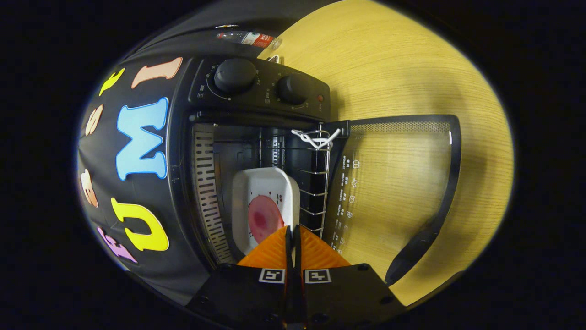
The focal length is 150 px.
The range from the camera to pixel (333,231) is 178mm.
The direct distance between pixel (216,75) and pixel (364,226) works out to 226mm.
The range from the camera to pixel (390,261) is 110mm.
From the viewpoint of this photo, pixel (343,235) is 167mm away.
